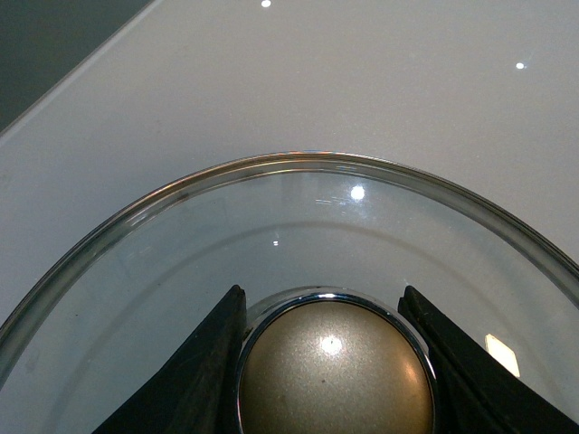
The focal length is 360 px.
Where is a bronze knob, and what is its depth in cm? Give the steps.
Position in the image: (334, 371)
Edges: (241, 367), (429, 367)
Span in pixels = 429 − 241 = 188 px
Actual span ≈ 4.0 cm
Distance = focal length × actual span ÷ span in pixels = 360 × 4.0 ÷ 188 = 7.7 cm
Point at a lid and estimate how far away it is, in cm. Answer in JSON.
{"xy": [308, 218], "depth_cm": 19.5}
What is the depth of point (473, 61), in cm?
26.0
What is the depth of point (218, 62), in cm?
27.4
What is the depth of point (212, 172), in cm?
16.9
